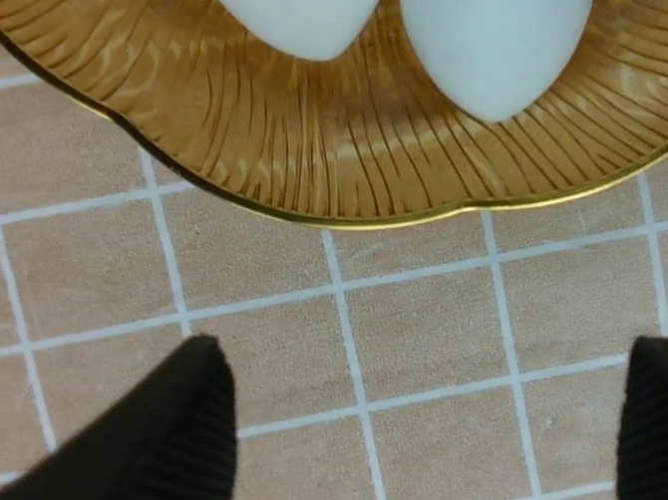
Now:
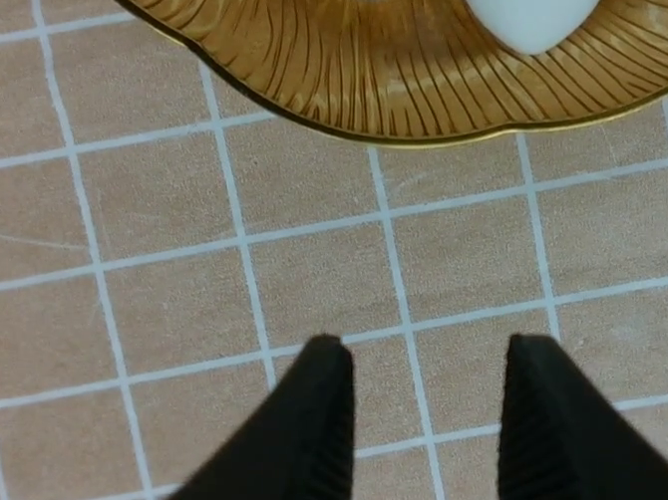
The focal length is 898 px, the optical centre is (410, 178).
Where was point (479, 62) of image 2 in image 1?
[436, 124]
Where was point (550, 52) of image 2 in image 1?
[515, 116]
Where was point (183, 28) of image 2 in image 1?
[111, 94]
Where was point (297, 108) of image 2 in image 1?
[237, 182]
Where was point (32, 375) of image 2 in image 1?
out of view
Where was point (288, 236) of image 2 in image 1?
[233, 311]
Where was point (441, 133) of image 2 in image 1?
[393, 213]
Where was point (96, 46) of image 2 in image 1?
[20, 108]
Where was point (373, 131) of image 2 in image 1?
[319, 211]
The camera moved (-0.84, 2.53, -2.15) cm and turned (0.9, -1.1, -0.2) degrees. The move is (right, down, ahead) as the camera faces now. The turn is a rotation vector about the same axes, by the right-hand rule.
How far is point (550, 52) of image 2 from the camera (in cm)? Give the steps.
Same point in image 1: (515, 116)
Lens distortion: small
Without the rotation = (515, 116) rotated by (-0.9, 1.1, 0.2) degrees = (533, 130)
Shift in y = 130 - 52 = 78 px
Pixels from centre = 130 - 178 = -48 px
Depth = (focal length · move down - pixels from centre · move ahead) / shift = (898 · 2.53 - (-48) · (-2.15)) / 78 = (2271.94 - 103.2) / 78 = 2168.74 / 78 = 27.8 cm
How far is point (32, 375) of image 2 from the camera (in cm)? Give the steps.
Same point in image 1: out of view, so can't triangulate
Depth by eye ≈ 29.6 cm
